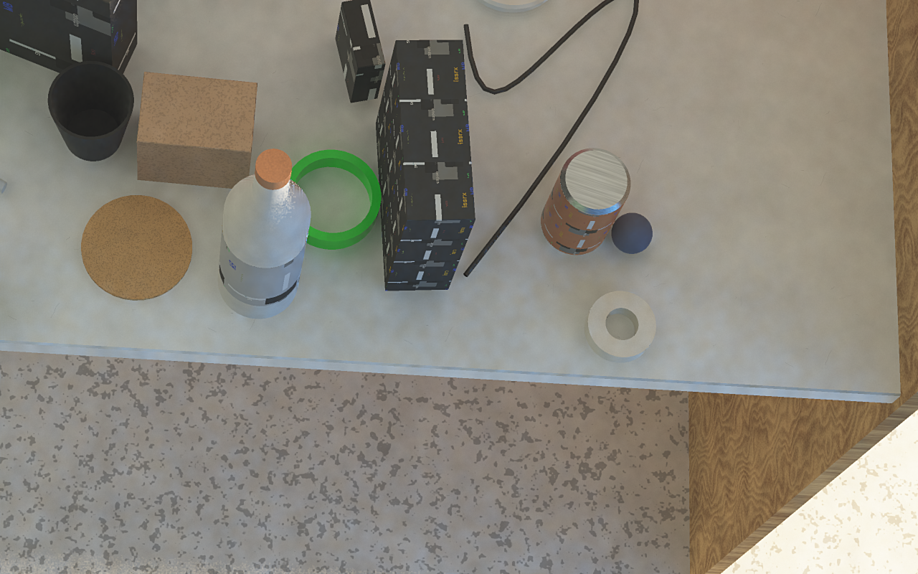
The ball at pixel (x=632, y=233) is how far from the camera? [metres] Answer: 2.19 m
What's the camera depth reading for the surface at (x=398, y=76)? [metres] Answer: 2.04 m
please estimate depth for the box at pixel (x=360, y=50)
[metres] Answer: 2.16 m
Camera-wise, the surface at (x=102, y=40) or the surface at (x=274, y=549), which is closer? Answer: the surface at (x=102, y=40)
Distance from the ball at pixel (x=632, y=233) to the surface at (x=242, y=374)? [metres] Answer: 1.03 m
